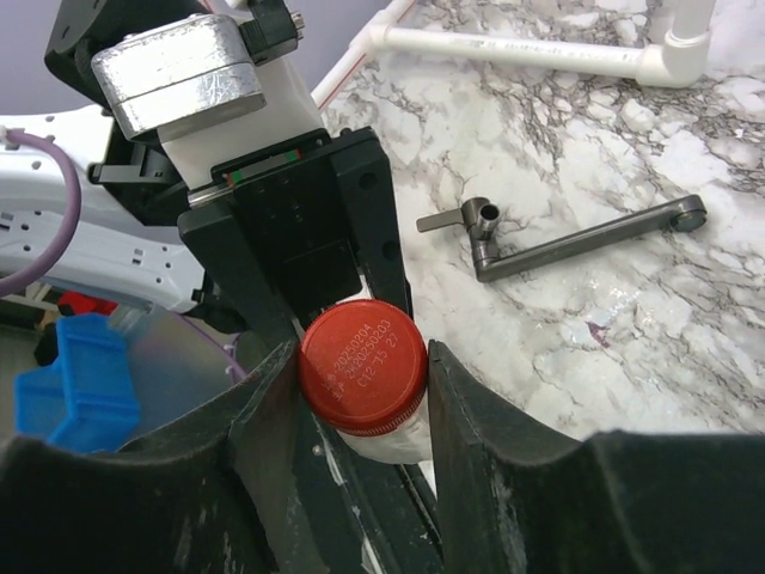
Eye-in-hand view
- Passing an item from the spot of the metal crank handle at 574,239 to the spot of the cap at 365,365, which image direction does it move: right or left?
[A] right [B] left
- [B] left
- Suppose a toss meant for the cap at 365,365 hit the metal crank handle at 574,239 instead. Did it go wide to the right or left of the target, as seen by the camera?
[A] right [B] left
- [A] right
- If this image were a map with north pointing up, which of the metal crank handle at 574,239 or the cap at 365,365 would lie further north?
[A] the cap [B] the metal crank handle
- [B] the metal crank handle
